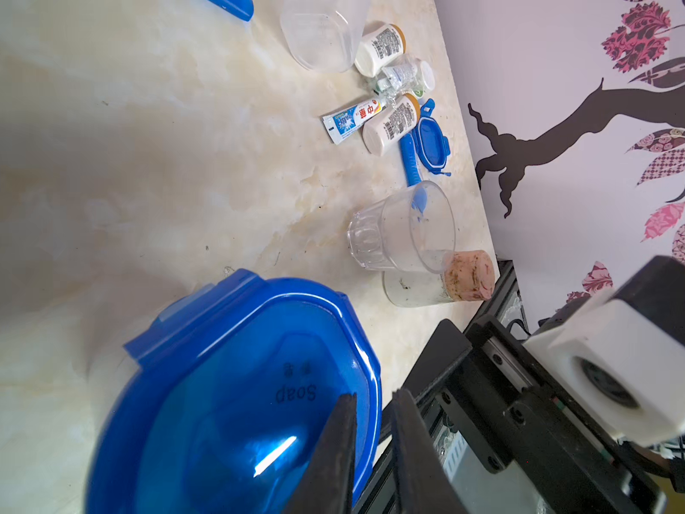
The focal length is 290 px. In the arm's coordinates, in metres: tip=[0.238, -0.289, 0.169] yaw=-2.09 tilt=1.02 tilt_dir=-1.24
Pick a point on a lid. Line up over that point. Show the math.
Lid: pixel (429, 140)
Going straight down, the gripper lands at: (206, 362)
Error right in the picture ~ 0.302 m
Error up in the picture ~ 0.296 m
Picture right, in the arm's axes = (cos(yaw), sin(yaw)) = (cos(-2.09), sin(-2.09)) = (-0.496, -0.868)
Picture up, in the arm's axes = (-sin(yaw), cos(yaw)) = (0.868, -0.496)
Move = error right * picture right + error up * picture up = 0.302 * (-0.496, -0.868) + 0.296 * (0.868, -0.496) = (0.107, -0.409) m
Goal = tip + move = (0.238, -0.289) + (0.107, -0.409) = (0.345, -0.698) m
Distance to move = sqrt(0.107**2 + (-0.409)**2) = 0.423 m
Lined up already (within 0.02 m)? 0.423 >= 0.02, so no
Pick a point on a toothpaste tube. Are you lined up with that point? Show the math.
Toothpaste tube: pixel (343, 122)
Going straight down, the gripper lands at: (206, 362)
Error right in the picture ~ 0.110 m
Error up in the picture ~ 0.226 m
Picture right, in the arm's axes = (cos(yaw), sin(yaw)) = (cos(-2.09), sin(-2.09)) = (-0.496, -0.868)
Picture up, in the arm's axes = (-sin(yaw), cos(yaw)) = (0.868, -0.496)
Move = error right * picture right + error up * picture up = 0.110 * (-0.496, -0.868) + 0.226 * (0.868, -0.496) = (0.142, -0.208) m
Goal = tip + move = (0.238, -0.289) + (0.142, -0.208) = (0.380, -0.497) m
Distance to move = sqrt(0.142**2 + (-0.208)**2) = 0.252 m
Lined up (within 0.02 m)? 0.252 >= 0.02, so no
